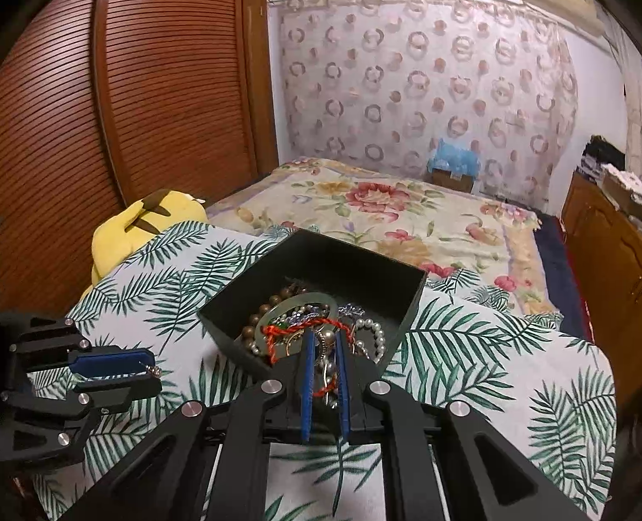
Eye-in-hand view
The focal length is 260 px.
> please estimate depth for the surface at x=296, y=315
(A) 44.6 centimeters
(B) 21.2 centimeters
(B)
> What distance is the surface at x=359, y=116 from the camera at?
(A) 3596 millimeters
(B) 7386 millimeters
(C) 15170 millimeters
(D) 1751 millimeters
(D)
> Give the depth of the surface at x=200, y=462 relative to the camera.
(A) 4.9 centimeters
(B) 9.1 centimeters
(A)
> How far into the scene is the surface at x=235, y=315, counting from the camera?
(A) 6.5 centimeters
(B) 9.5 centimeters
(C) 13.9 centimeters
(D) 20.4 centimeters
(D)
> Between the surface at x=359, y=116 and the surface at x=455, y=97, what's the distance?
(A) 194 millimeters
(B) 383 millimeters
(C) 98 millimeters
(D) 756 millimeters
(D)
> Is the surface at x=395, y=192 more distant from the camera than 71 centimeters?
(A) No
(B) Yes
(B)
